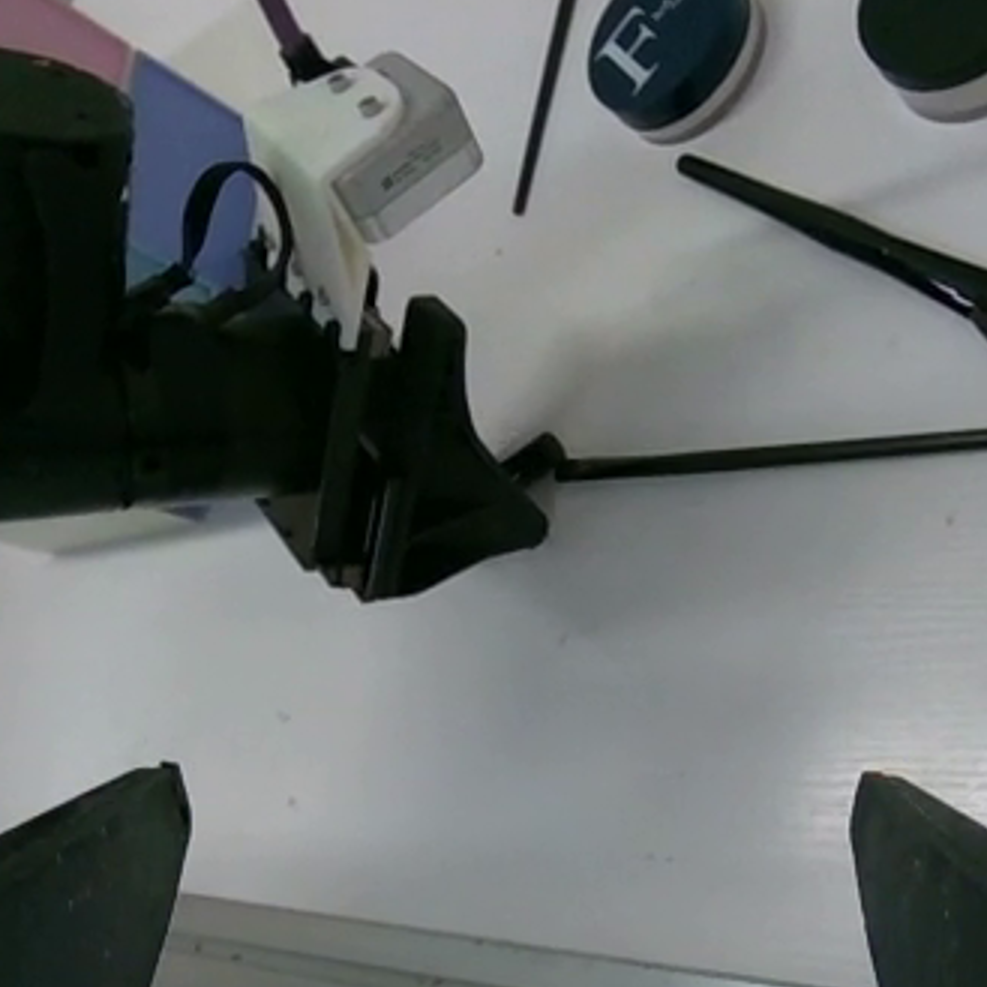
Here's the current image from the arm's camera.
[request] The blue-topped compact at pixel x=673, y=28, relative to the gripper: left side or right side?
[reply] Right
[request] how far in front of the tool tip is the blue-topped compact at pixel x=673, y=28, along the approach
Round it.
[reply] 0.36 metres
